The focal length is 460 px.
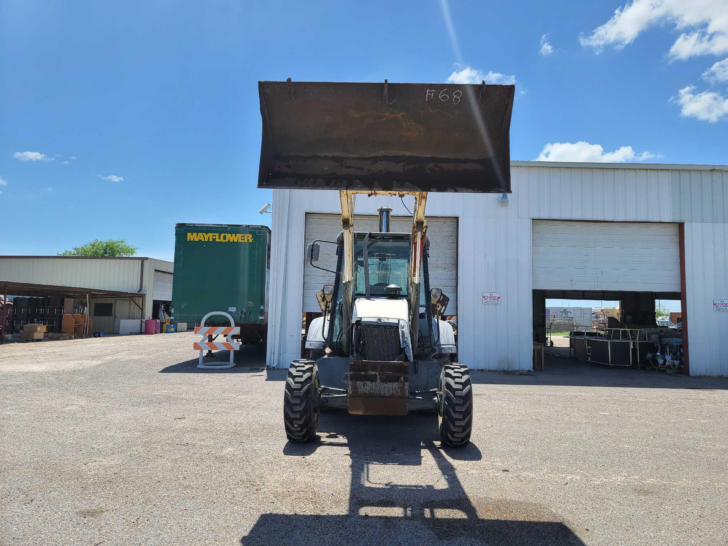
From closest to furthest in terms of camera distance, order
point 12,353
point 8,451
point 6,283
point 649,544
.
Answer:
point 649,544, point 8,451, point 12,353, point 6,283

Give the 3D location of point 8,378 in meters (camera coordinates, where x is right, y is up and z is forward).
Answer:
(-8.10, -2.41, 10.43)

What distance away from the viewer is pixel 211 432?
243 inches

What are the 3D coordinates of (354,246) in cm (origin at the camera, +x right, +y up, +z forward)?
(-14, 38, 660)

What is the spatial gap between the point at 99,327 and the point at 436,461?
30.8 m

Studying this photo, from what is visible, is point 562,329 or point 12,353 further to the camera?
point 562,329

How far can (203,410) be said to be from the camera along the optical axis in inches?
297

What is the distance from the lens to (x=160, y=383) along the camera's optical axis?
10016 millimetres

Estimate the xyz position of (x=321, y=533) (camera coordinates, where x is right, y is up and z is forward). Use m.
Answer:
(-0.32, -1.95, 3.43)

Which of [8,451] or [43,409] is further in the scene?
[43,409]

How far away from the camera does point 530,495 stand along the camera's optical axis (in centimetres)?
423

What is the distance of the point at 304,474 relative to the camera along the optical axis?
4.65m

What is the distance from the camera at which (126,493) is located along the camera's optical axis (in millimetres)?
4070

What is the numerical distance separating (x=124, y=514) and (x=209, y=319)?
10.4 metres

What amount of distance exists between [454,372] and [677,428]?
4.28 meters

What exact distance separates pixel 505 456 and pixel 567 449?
0.99 meters

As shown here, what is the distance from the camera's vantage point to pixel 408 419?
7.20 meters

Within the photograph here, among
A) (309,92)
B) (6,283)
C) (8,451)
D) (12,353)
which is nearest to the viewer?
(309,92)

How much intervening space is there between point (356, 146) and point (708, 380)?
13.6m

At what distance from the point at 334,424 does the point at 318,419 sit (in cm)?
45

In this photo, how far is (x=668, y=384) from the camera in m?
12.1

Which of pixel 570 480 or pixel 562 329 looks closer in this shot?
pixel 570 480

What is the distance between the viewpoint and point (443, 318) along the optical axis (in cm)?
791
